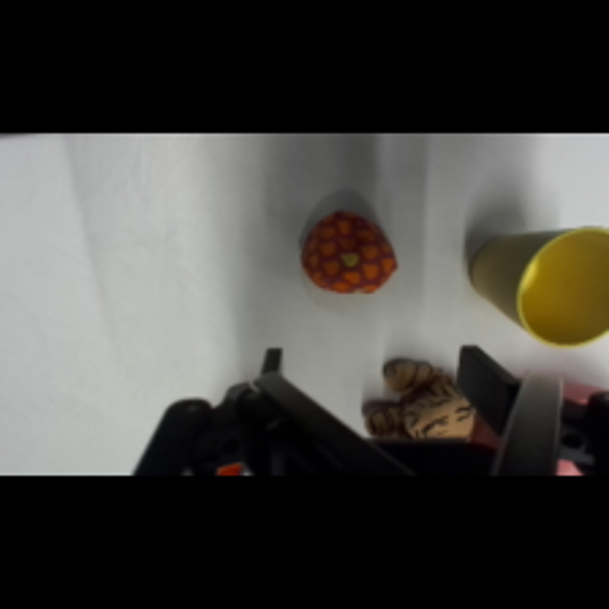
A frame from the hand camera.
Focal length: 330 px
Input: Need depth of pixel x=542, y=161 from the camera. Report lengths in cm.
Output: Roughly 26.5 centimetres
Input: depth of pixel x=284, y=213
Report lengths in cm.
Output: Roughly 26.9 centimetres
Input: I need to know if pixel x=161, y=186 is closer than 50 centimetres to the camera.
Output: Yes
Input: If I drew a straight line from pixel x=161, y=186 to pixel x=284, y=213, how long would it be? Report lengths in cm.
Output: Roughly 9.8 centimetres
Input: Need depth of pixel x=392, y=346 from the camera. Report lengths in cm.
Output: Roughly 30.2 centimetres
Input: For this image, determine the depth of pixel x=251, y=343. Report lengths in cm.
Output: Roughly 29.6 centimetres
Input: From the camera, how far is pixel x=20, y=159? Report lengths in cm.
Output: Roughly 25.2 centimetres
Input: how far pixel x=588, y=381 from pixel x=251, y=343
Report lengths in cm.
Output: Roughly 32.5 centimetres
